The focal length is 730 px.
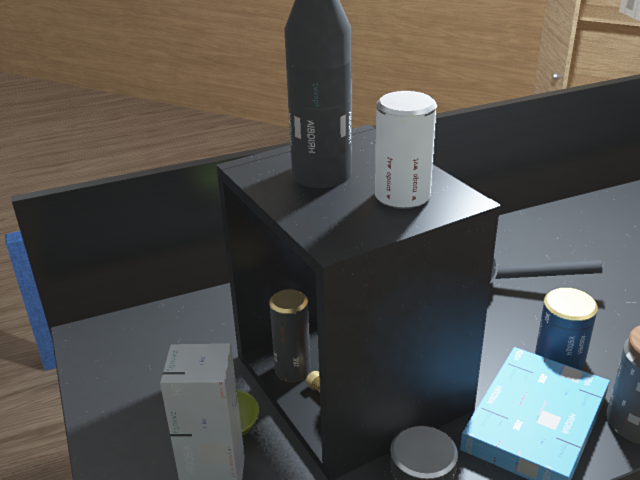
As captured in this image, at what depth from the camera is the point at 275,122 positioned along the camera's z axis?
3.794 meters

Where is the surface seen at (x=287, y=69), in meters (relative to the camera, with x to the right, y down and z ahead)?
(-0.038, -0.197, 0.840)

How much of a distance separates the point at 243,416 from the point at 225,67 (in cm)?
300.1

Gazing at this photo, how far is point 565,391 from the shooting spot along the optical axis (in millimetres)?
1006

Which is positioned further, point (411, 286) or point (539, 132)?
point (539, 132)

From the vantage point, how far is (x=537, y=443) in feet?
3.051

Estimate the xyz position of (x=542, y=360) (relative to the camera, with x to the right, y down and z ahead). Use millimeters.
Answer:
(324, 176, 1060)

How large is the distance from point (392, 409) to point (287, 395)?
0.178 m

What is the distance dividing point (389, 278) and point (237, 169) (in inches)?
10.42

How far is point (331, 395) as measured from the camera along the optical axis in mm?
851

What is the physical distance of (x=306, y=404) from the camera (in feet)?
3.350

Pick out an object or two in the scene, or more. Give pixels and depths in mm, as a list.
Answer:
- can (566, 327): 1034 mm

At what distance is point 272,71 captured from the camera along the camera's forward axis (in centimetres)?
364.5

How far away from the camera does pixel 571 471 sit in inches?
35.20

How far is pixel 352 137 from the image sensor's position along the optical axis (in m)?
1.017

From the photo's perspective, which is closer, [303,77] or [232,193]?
[303,77]

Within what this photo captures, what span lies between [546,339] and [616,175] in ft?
2.556

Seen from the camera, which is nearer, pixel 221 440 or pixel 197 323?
pixel 221 440
